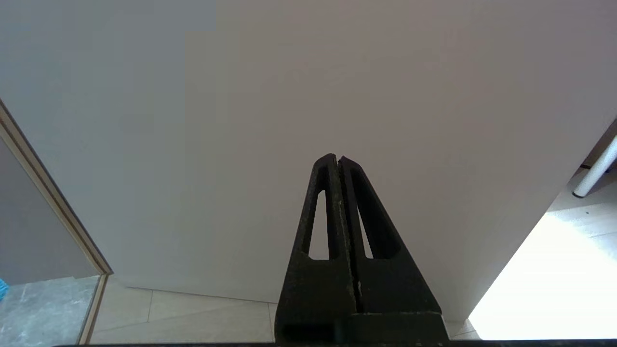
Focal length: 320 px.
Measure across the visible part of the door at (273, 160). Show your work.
Real span ≈ 92.0 cm
Edges: (43, 160), (582, 160)
Span in the image = 582 - 43 = 539 px
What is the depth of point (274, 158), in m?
0.54
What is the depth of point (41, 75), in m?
0.47
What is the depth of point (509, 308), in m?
0.91
